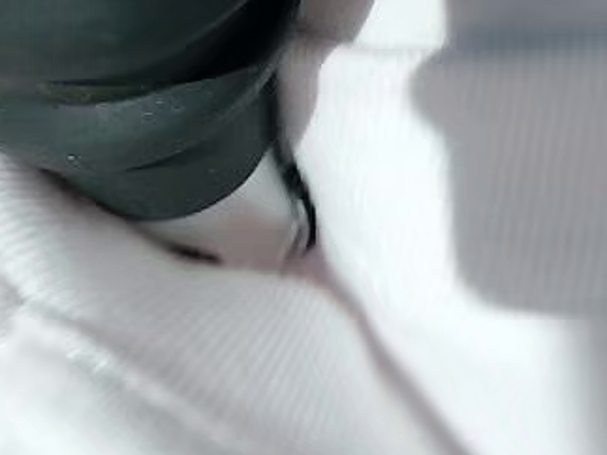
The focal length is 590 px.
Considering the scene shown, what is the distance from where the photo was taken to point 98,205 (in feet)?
0.242

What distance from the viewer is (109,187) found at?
0.227ft

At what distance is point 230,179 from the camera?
73mm

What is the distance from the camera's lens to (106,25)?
0.184 feet

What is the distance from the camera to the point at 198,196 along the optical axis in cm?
7.2

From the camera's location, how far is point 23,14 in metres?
0.056

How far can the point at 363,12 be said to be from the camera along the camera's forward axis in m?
0.072

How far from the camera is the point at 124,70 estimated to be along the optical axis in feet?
0.196

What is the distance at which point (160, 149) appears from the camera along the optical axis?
61 millimetres
